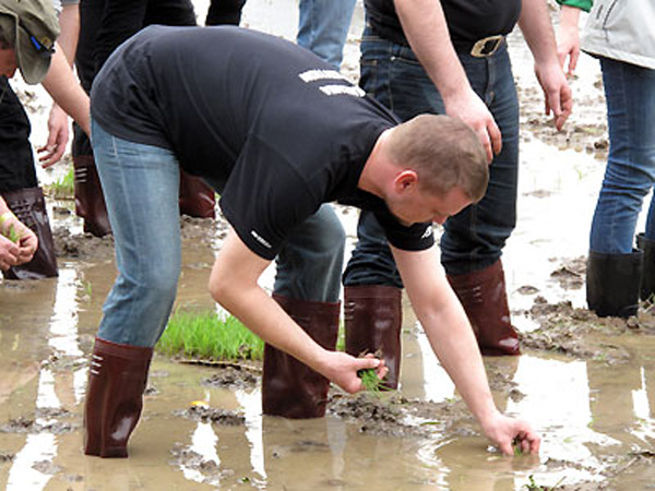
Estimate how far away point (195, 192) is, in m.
11.09
